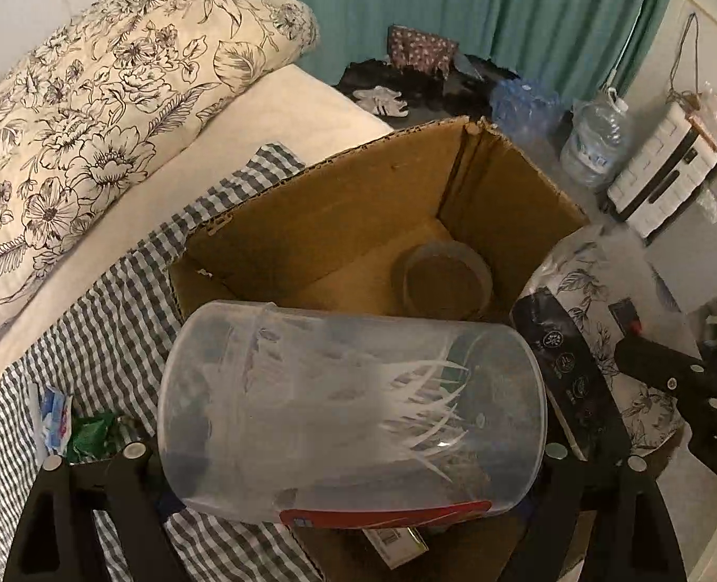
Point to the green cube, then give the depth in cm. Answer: I'd need a view that shows the green cube, and this one doesn't.
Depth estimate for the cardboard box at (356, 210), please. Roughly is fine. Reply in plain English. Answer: The cardboard box at (356, 210) appears at a camera distance of 24cm.
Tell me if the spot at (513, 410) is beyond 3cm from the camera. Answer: Yes.
